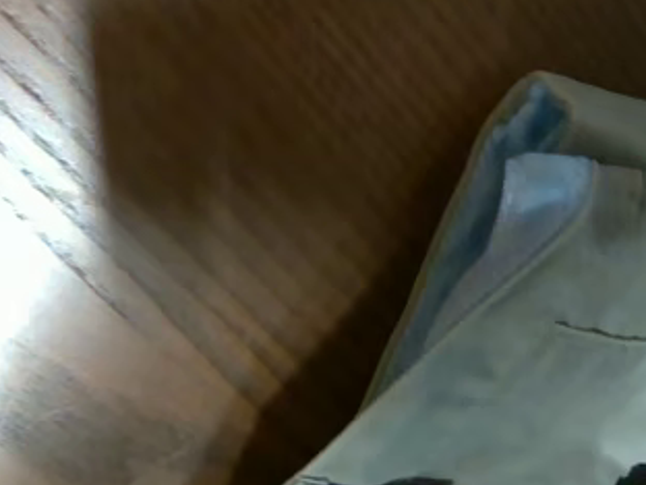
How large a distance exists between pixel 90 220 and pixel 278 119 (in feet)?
0.157

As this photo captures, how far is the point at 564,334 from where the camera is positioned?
0.585 feet

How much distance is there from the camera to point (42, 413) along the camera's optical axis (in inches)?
6.44

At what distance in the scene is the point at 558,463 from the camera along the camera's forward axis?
200mm

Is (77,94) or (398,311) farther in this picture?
(398,311)

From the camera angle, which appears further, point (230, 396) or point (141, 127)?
point (230, 396)

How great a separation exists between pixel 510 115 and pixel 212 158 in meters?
0.068

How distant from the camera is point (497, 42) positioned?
153mm

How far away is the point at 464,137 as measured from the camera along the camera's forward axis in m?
0.159

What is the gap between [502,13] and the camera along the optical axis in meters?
0.151

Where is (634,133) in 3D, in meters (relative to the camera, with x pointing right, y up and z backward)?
(0.074, 0.026, -0.162)

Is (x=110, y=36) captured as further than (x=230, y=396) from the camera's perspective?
No

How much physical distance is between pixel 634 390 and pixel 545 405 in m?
0.028

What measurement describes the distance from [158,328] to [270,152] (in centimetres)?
5.1

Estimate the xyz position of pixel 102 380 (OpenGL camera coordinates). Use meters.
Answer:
(-0.055, -0.034, -0.164)

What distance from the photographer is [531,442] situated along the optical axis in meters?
0.195

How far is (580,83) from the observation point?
0.157 metres

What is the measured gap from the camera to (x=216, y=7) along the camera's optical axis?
13.9 cm

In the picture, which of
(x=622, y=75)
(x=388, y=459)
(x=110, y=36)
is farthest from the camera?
(x=388, y=459)

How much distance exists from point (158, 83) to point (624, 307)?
0.131 m

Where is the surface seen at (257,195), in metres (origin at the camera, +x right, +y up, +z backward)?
(-0.015, 0.011, -0.155)

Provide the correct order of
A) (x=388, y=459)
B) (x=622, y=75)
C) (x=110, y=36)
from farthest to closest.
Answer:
1. (x=388, y=459)
2. (x=622, y=75)
3. (x=110, y=36)

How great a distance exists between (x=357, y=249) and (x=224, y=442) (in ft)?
0.206
